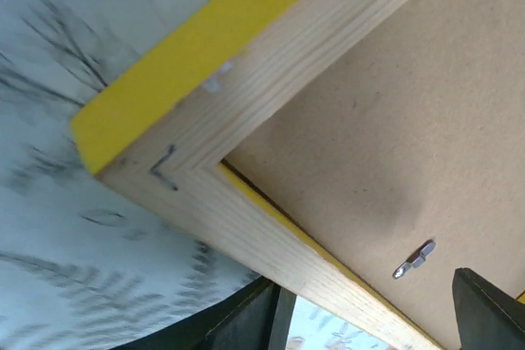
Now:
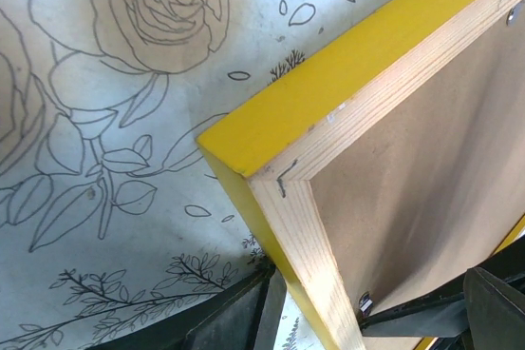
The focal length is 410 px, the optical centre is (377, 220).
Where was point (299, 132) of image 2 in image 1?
moved
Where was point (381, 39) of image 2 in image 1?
out of view
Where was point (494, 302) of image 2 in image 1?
on the gripper
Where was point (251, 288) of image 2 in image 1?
on the gripper
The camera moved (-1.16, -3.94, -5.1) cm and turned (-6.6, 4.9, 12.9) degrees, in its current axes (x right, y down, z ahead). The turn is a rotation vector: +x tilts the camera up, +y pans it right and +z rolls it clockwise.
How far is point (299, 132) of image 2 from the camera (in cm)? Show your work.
Same point in image 1: it moved, so can't triangulate
Depth by eye ~ 9.4 cm
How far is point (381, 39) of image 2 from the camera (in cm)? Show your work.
Same point in image 1: out of view, so can't triangulate
Depth by eye ~ 11.1 cm
